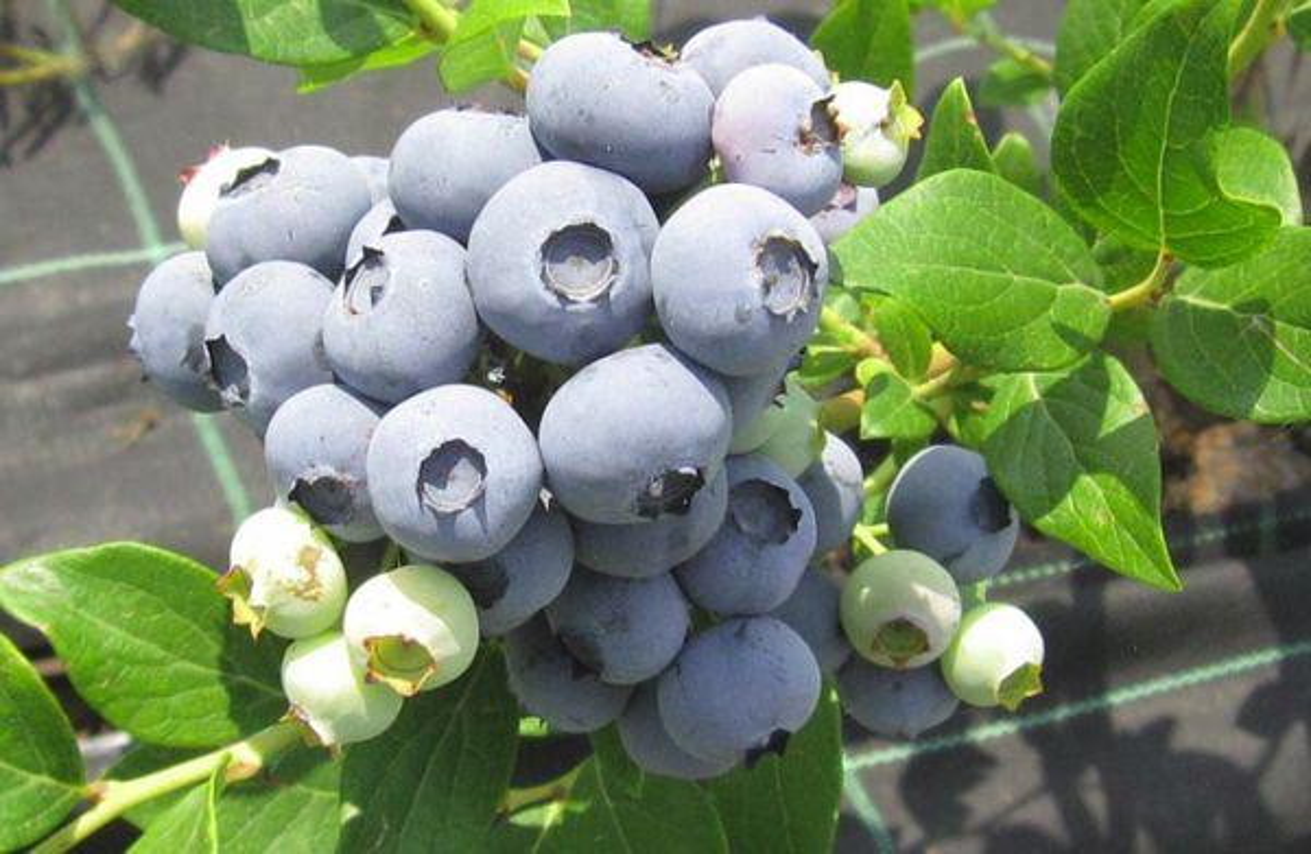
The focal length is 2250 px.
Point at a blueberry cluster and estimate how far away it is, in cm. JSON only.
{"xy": [564, 400], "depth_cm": 19.5}
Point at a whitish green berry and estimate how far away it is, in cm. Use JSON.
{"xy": [414, 627], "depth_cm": 20.5}
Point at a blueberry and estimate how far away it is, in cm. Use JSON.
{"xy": [564, 263], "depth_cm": 19.3}
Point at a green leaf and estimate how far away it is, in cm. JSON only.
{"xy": [982, 271], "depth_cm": 23.8}
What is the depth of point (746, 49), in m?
0.21
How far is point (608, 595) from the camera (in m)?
0.22
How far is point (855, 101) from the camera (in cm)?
21.3
